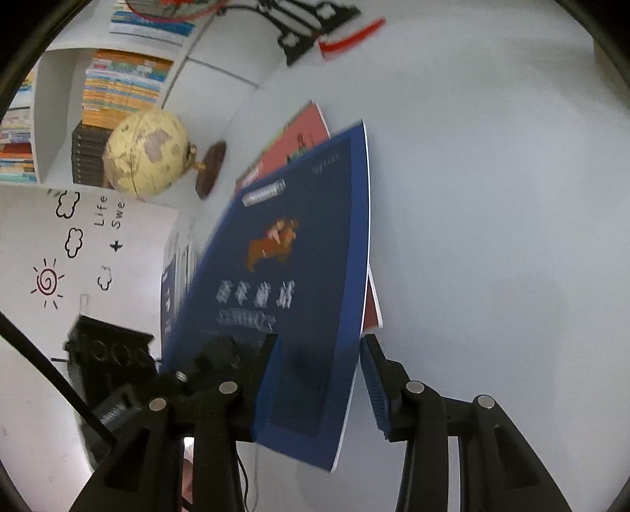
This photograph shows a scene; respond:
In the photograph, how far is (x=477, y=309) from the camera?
4.04 inches

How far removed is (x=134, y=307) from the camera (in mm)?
1334

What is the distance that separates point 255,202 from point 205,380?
0.152 meters

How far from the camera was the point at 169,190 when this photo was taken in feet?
1.966

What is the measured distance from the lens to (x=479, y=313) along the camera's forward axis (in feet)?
0.334

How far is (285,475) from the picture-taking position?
0.195 m

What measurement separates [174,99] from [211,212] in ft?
0.935

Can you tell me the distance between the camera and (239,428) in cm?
6.1

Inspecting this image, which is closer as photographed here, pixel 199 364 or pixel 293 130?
pixel 199 364

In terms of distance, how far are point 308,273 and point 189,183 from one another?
655 mm

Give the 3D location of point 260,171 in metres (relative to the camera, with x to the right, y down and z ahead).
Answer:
(-0.068, -0.128, 0.263)

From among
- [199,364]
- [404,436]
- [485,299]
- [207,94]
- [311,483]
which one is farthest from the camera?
[207,94]

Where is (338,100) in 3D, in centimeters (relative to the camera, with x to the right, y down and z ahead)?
(2.0, -17.7, 19.2)

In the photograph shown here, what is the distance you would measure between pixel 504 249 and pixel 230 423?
13.8cm

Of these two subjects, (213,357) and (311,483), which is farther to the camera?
(311,483)

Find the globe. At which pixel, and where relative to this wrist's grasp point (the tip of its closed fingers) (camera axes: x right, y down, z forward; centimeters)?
(146, 154), offset (-29.5, -24.9, 16.6)

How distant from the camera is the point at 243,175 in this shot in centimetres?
31.1

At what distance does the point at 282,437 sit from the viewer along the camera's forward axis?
109 mm
